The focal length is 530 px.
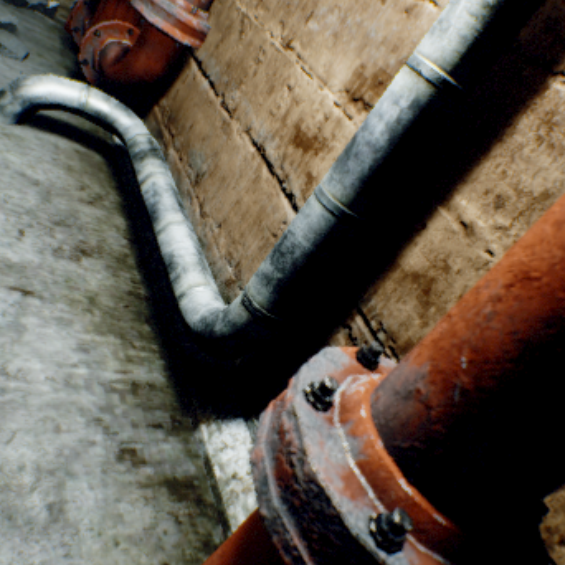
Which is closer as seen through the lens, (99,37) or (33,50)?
(99,37)

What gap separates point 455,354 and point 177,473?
105 cm

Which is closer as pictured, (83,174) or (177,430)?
(177,430)

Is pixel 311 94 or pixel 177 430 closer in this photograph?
pixel 177 430

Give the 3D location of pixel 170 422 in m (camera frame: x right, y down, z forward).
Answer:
(-0.32, 0.40, 1.52)

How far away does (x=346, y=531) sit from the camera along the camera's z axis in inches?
20.5

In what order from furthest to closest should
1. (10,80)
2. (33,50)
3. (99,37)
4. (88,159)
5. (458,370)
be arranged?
(33,50), (99,37), (10,80), (88,159), (458,370)

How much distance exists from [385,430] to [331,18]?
141 cm

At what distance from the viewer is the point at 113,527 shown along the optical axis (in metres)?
1.19

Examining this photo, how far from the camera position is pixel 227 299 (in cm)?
174

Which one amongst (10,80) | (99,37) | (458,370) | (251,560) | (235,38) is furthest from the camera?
(99,37)

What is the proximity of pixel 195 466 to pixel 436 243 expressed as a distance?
88cm

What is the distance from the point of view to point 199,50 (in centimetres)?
234

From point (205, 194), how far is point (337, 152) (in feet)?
2.30

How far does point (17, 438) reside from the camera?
122cm

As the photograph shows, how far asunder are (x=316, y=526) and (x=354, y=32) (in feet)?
4.54

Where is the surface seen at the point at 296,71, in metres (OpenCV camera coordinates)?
(0.05, -0.68, 1.71)

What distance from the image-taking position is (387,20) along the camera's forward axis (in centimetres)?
142

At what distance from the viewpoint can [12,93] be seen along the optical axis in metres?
2.20

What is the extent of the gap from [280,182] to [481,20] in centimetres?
78

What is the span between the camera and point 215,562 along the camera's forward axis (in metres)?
0.81

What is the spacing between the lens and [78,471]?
1.24 meters

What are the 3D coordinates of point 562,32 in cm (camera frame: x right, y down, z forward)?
(54, -48, 103)
